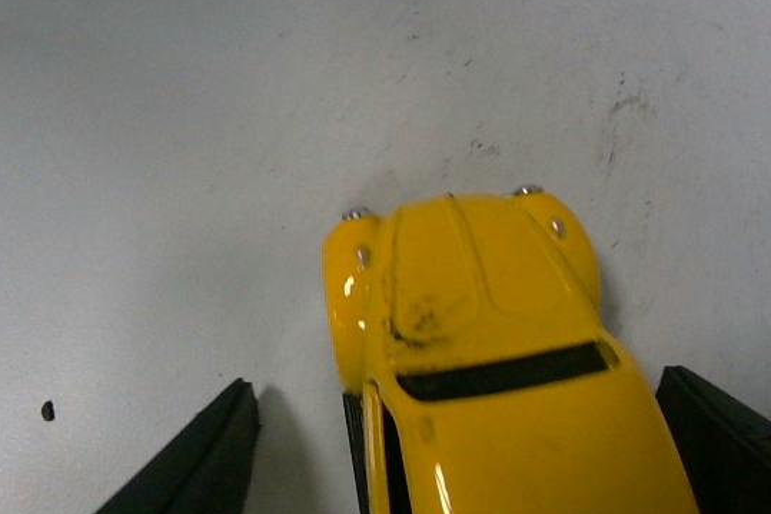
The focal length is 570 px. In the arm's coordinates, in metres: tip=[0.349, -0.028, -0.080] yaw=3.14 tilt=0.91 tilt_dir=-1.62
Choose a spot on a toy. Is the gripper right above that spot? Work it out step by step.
Toy: at (519, 471)
Where the gripper would land: (430, 391)
Offset right in the picture: about 0.008 m
Offset up in the picture: about -0.014 m
Picture right, in the arm's axes = (cos(yaw), sin(yaw)) = (cos(3.14), sin(3.14)) = (-1.000, 0.002)
Picture up, in the arm's axes = (-sin(yaw), cos(yaw)) = (-0.002, -1.000)
Move = offset right * picture right + offset up * picture up = 0.008 * (-1.000, 0.002) + (-0.014) * (-0.002, -1.000) = (-0.008, 0.014) m
New position = tip + move = (0.349, -0.028) + (-0.008, 0.014) = (0.341, -0.014) m
Distance to move = sqrt((-0.008)^2 + 0.014^2) = 0.016 m
Lined up (within 0.02 m)? 0.016 < 0.02, so yes
